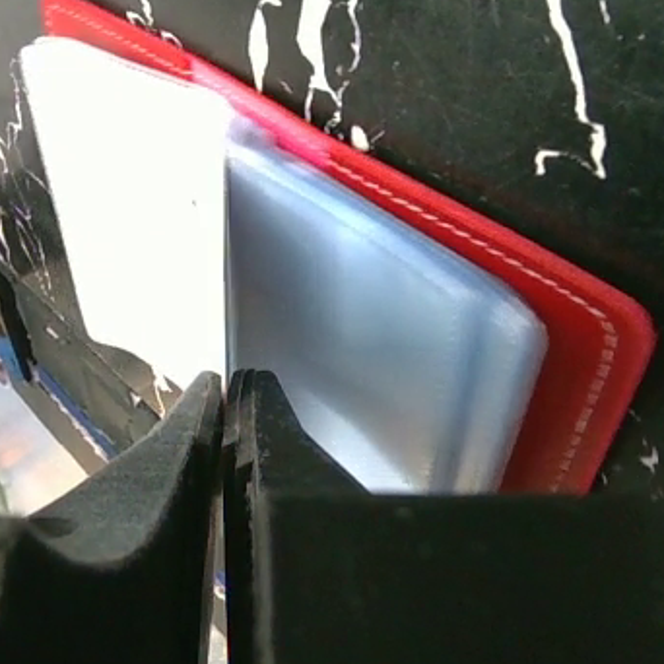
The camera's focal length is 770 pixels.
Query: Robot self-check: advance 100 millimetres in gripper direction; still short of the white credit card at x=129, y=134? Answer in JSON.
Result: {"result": false}
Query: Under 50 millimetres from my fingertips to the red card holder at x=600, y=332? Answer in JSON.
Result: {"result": false}
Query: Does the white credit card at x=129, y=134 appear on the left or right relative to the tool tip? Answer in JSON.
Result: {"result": "left"}
